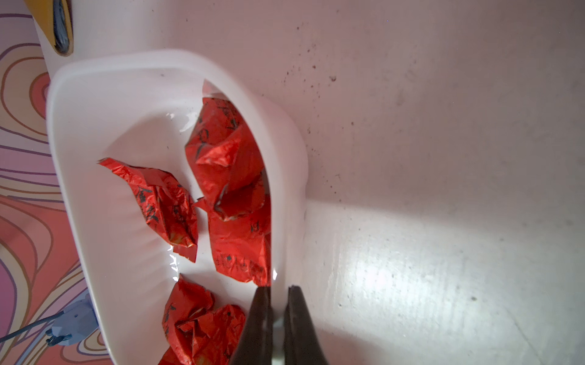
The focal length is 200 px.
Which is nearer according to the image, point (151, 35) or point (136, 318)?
point (151, 35)

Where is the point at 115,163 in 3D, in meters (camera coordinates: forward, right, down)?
(0.160, -0.132, -0.014)

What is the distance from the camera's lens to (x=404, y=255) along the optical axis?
110mm

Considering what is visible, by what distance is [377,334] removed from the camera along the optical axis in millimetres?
128

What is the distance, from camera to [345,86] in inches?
4.23

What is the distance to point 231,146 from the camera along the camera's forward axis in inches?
4.16

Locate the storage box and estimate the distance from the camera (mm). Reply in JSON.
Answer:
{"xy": [72, 133], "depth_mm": 143}

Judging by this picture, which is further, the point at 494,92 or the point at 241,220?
the point at 241,220

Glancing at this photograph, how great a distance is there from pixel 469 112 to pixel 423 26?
1.53 inches

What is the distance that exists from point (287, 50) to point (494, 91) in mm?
98

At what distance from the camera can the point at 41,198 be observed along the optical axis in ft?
1.31

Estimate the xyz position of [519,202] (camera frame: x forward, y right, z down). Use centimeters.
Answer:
(8.2, 9.5, 0.8)

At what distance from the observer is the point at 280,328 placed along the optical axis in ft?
0.27

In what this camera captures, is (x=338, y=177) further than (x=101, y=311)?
No

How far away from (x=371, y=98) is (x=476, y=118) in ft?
0.14

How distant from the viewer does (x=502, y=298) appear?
0.301 ft

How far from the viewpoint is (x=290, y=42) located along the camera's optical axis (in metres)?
0.12

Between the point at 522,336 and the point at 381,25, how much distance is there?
145mm
